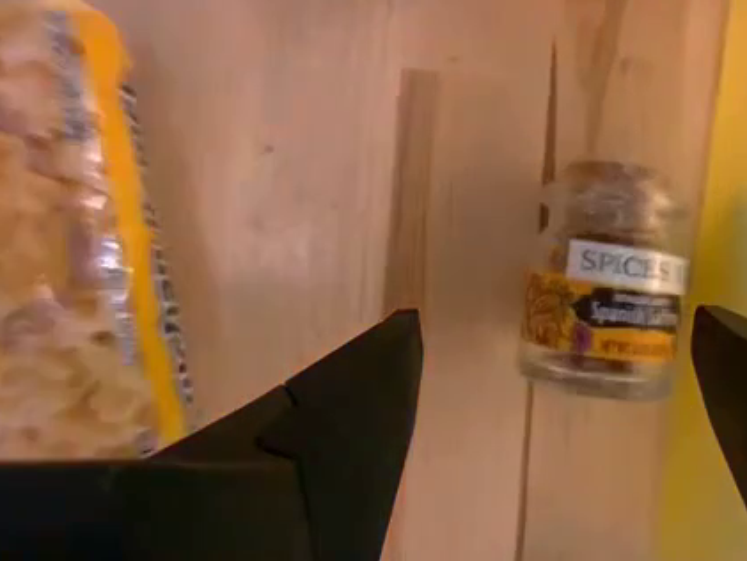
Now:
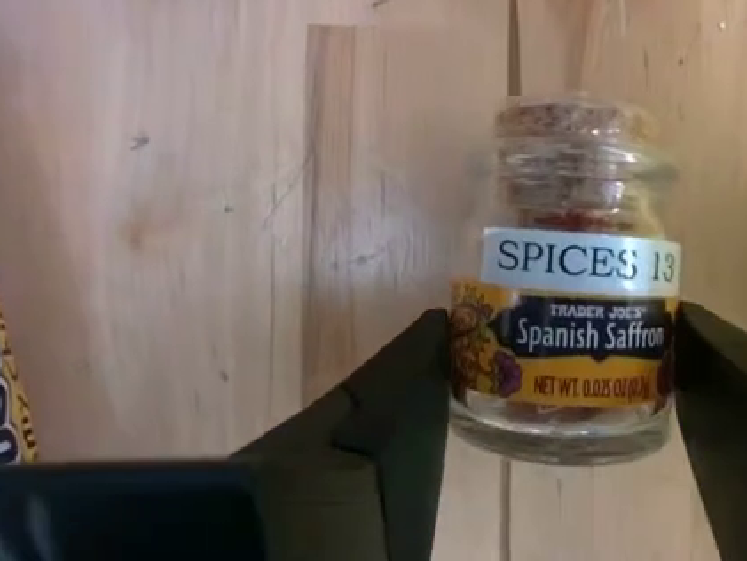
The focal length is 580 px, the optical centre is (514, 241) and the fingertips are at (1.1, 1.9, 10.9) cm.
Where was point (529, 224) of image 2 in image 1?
[600, 240]
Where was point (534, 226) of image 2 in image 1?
[605, 242]
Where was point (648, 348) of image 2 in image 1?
[670, 326]
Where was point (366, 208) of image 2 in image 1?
[438, 206]
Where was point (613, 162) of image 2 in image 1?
[651, 204]
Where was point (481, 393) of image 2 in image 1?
[558, 350]
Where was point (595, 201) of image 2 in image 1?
[641, 228]
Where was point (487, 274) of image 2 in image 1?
[572, 271]
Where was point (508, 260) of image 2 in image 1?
[588, 263]
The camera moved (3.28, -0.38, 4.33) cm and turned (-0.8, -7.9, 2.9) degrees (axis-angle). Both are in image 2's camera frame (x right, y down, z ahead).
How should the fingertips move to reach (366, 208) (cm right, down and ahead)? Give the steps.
In image 1: (438, 206)
Lens distortion: small
With the camera's turn undone = (438, 206) rotated by (0.8, 7.9, -2.9) degrees = (516, 200)
Shift in x = 516 − 366 = 150 px
Pixels from centre = 516 − 514 = 2 px
Depth = (focal length × move right − pixels from centre × move ahead) / shift = (580 × 3.28 − 2 × 4.33) / 150 = (1902.4 − 8.66) / 150 = 1893.74 / 150 = 12.6 cm
Right of the camera = (x − centre x) × depth / focal length = (366 − 514) × 12.6 / 580 = -3.2 cm
Down from the camera = (y − centre y) × depth / focal length = (208 − 241) × 12.6 / 580 = -0.7 cm
Offset = (right, down, depth) − fingertips = (-3.2, -0.7, 12.6) − (1.1, 1.9, 10.9) = (-4.3, -2.6, 1.7) cm
Between the fingers? no
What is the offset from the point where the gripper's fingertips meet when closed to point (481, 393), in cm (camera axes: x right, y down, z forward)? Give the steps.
In image 1: (558, 350)
Lens distortion: small
With the camera's turn undone = (558, 350) rotated by (0.8, 7.9, -2.9) degrees = (645, 339)
Shift in x = 645 − 481 = 164 px
Pixels from centre = 645 − 514 = 131 px
Depth = (focal length × move right − pixels from centre × move ahead) / shift = (580 × 3.28 − 131 × 4.33) / 164 = (1902.4 − 567.23) / 164 = 1335.17 / 164 = 8.1 cm
Right of the camera = (x − centre x) × depth / focal length = (481 − 514) × 8.1 / 580 = -0.5 cm
Down from the camera = (y − centre y) × depth / focal length = (393 − 241) × 8.1 / 580 = 2.1 cm
Offset = (right, down, depth) − fingertips = (-0.5, 2.1, 8.1) − (1.1, 1.9, 10.9) = (-1.6, 0.2, -2.8) cm
Between the fingers? maybe
